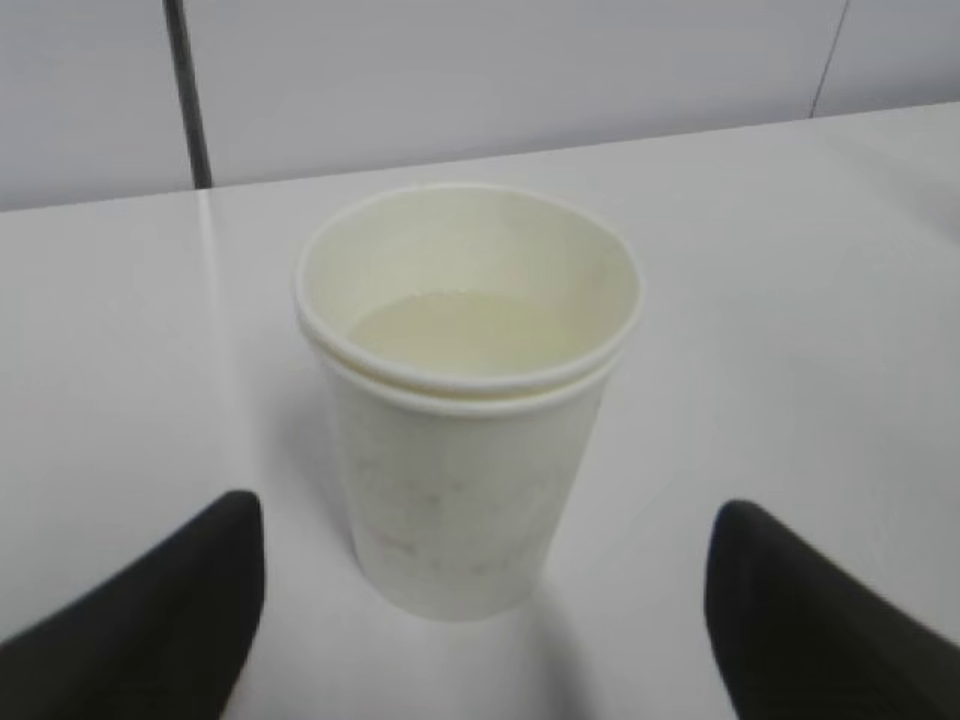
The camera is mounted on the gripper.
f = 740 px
[INFO] the cup at (468,435) ahead of fingertips along the tool axis (m): 0.01
